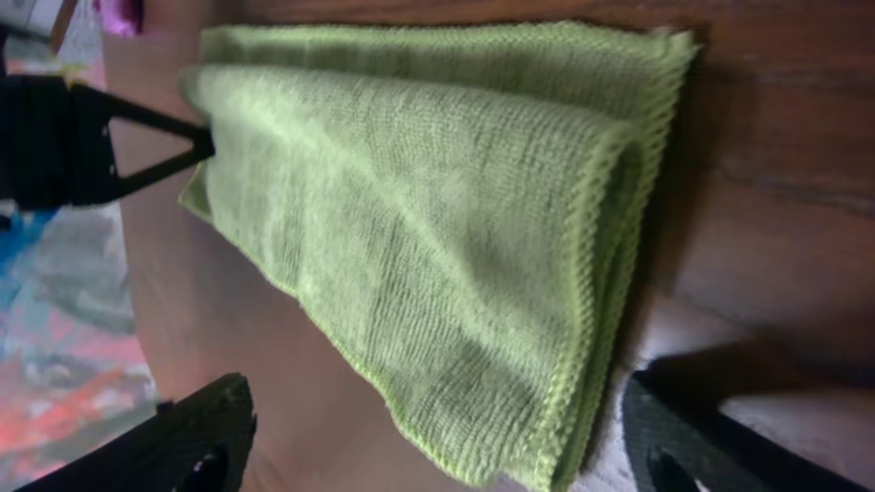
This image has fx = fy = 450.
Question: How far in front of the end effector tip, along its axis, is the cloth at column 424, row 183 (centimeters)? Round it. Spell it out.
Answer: four centimetres

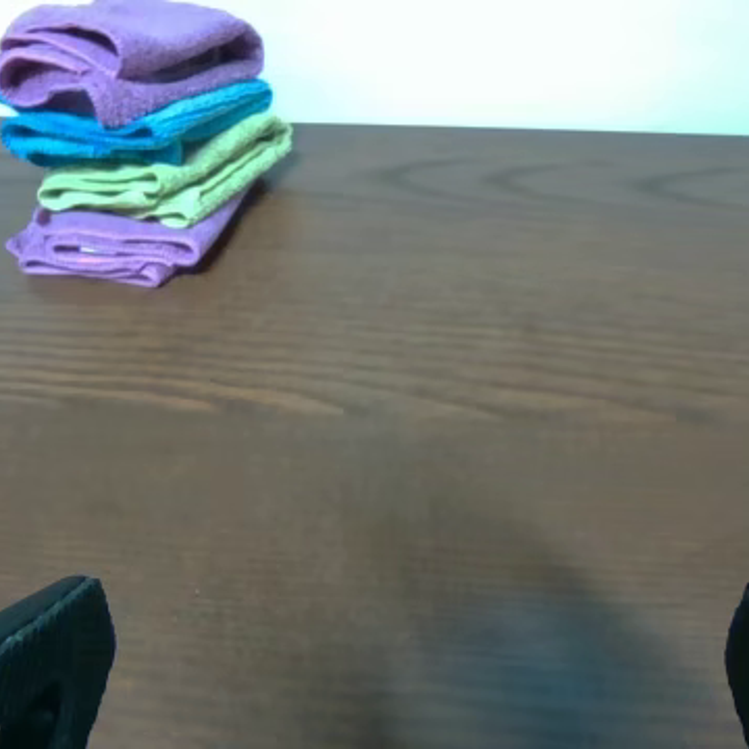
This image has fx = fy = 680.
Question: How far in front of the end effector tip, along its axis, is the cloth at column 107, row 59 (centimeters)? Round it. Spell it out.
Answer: thirty-three centimetres

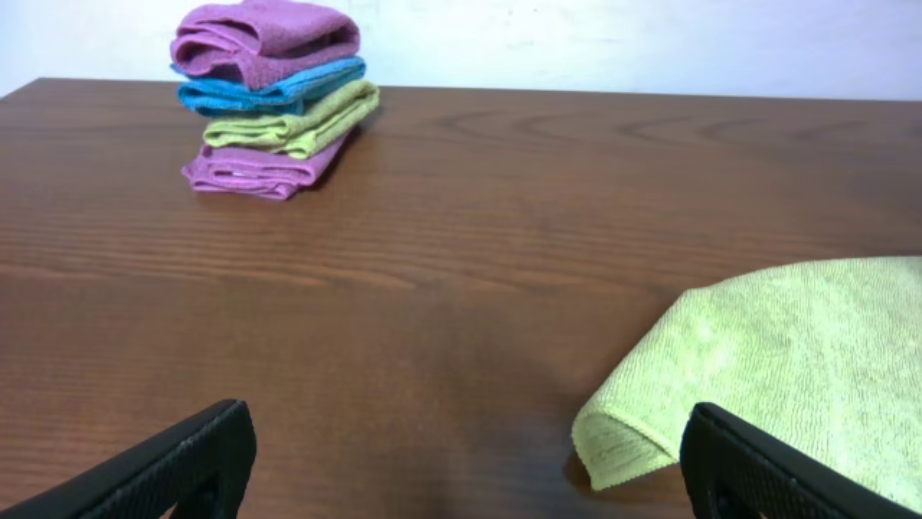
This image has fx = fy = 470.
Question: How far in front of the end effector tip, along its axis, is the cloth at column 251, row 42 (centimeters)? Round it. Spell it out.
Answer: thirty-three centimetres

